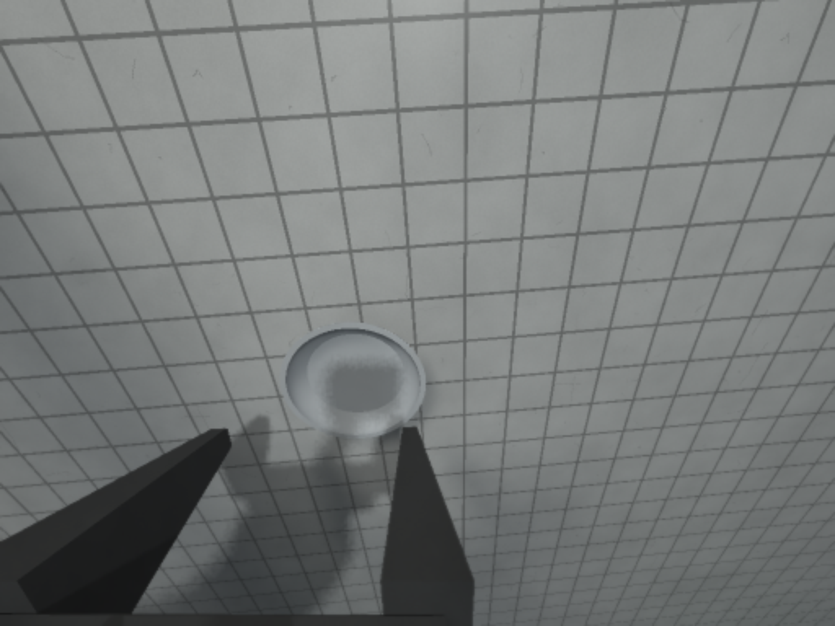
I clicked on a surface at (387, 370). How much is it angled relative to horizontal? 0 deg
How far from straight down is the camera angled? 26 deg
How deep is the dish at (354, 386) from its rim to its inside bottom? 0.009 meters
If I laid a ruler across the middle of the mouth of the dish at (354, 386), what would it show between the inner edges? 0.071 meters
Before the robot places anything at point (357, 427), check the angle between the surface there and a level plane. 49 deg
